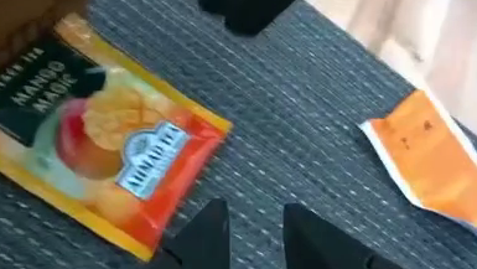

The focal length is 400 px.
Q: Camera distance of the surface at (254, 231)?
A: 5.7 inches
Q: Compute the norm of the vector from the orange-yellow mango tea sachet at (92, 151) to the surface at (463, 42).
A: 10.1 inches
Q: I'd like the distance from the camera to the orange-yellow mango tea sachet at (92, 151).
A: 5.3 inches
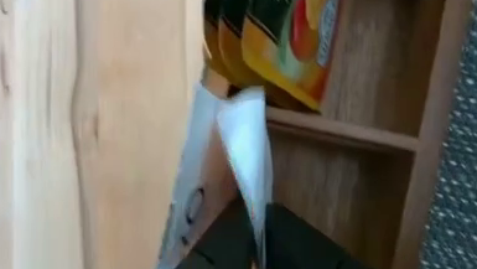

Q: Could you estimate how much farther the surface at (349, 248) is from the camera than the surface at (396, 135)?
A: 1.6 inches
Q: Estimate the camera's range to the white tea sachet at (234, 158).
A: 3.8 inches
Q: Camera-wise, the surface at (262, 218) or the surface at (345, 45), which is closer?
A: the surface at (262, 218)
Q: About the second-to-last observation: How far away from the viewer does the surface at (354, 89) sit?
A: 8.1 inches
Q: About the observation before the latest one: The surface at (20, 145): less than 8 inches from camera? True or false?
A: true
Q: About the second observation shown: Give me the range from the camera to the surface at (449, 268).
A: 6.6 inches
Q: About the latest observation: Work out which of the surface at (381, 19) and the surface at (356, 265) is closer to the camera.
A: the surface at (356, 265)
